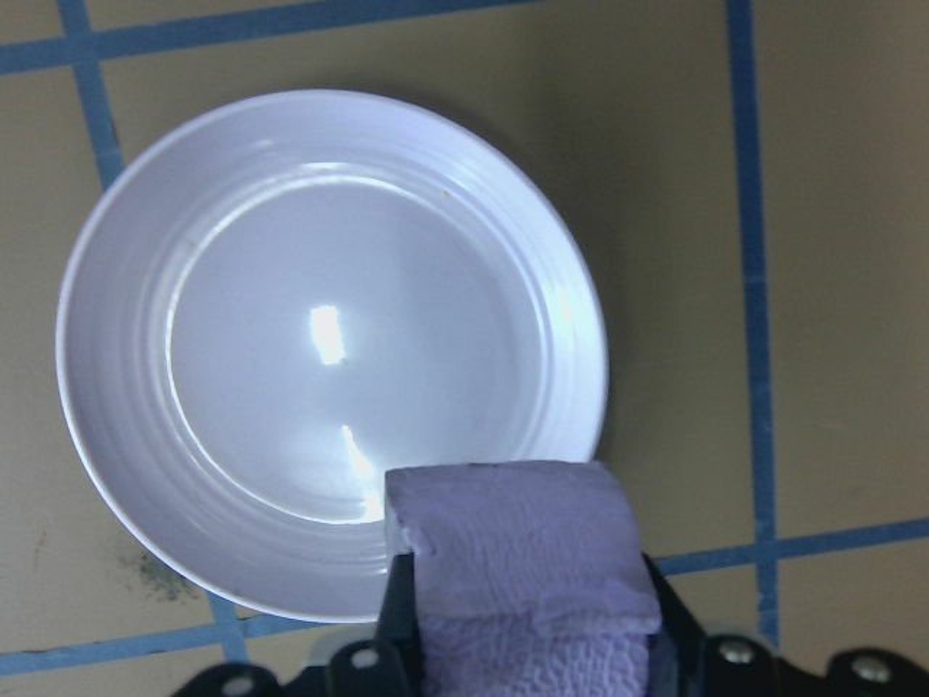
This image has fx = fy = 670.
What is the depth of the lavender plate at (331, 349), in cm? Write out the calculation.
Actual size: about 19.4 cm
Opposite edges: (104, 499), (531, 182)
Size in the image = sqrt((531 - 104)^2 + (499 - 182)^2) = 532 px
Distance from the camera = focal length * actual size / size in the image = 670 * 19.4 / 532 = 24.4 cm
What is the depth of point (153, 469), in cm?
26.0
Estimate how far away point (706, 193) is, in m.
0.26
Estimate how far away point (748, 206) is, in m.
0.26
